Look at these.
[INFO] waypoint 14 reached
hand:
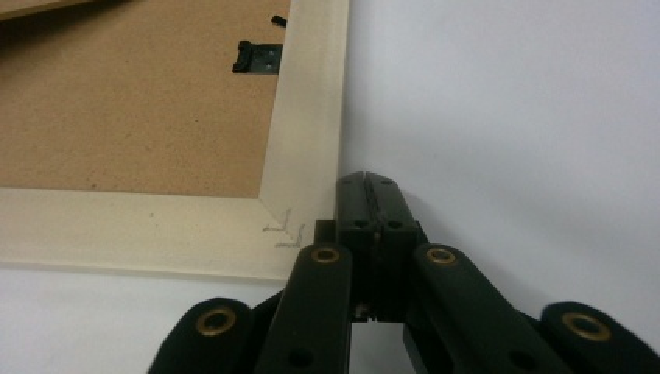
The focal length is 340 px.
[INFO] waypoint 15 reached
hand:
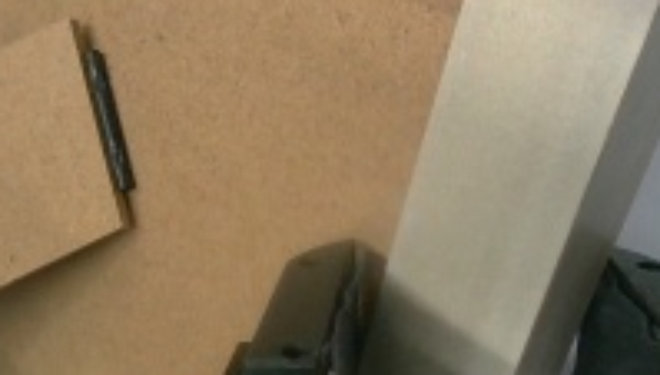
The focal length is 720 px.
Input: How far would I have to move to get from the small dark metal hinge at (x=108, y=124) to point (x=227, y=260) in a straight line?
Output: 5.1 centimeters
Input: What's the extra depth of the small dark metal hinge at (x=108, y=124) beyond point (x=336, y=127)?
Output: 6.2 centimeters
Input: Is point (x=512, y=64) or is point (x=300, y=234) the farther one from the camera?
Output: Point (x=300, y=234)
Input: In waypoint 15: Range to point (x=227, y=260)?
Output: 14.4 centimeters
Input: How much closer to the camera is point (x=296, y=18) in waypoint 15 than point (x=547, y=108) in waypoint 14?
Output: 4.3 centimeters
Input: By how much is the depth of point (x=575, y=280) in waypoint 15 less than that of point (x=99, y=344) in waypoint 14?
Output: 3.3 centimeters
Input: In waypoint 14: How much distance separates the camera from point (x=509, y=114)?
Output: 15.9 centimeters
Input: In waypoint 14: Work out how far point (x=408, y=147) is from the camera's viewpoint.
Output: 15.5 centimeters
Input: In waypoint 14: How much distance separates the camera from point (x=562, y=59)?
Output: 17.0 centimeters
